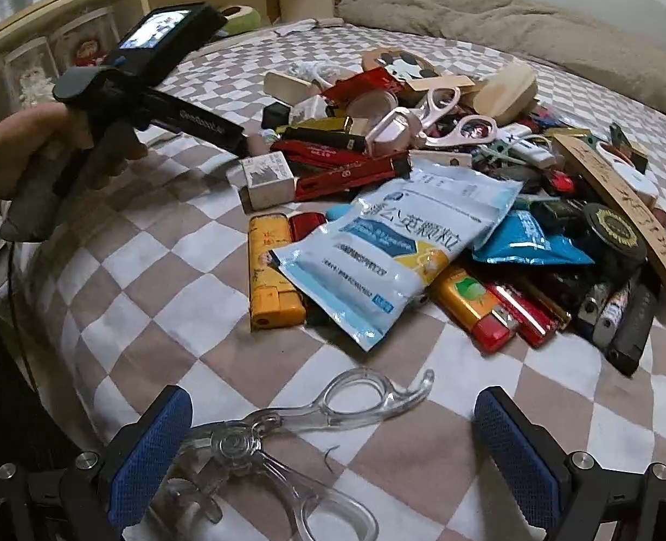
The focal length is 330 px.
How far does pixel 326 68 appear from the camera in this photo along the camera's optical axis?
398mm

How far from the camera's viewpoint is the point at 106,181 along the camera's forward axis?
206mm

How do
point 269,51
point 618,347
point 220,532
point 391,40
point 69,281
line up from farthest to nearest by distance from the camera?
1. point 391,40
2. point 269,51
3. point 69,281
4. point 618,347
5. point 220,532

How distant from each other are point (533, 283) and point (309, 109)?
25.4 centimetres

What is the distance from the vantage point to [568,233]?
159 millimetres

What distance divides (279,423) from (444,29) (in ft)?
3.592

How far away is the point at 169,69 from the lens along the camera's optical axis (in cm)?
18.0

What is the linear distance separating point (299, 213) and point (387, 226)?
2.84 inches

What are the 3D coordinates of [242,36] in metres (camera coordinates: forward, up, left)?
(0.742, 0.655, 0.250)

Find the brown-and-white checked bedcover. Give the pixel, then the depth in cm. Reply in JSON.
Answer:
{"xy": [126, 310], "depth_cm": 15.6}

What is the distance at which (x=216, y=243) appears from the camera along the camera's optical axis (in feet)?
0.621

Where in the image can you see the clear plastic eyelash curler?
(235,445)

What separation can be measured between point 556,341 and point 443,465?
0.084 metres

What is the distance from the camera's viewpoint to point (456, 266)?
0.159m

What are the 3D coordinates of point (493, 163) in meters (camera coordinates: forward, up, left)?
(0.232, 0.086, -0.125)

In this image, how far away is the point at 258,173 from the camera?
0.211 m

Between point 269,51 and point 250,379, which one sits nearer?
point 250,379

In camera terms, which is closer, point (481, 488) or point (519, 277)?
point (481, 488)

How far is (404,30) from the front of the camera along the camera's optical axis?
0.832m
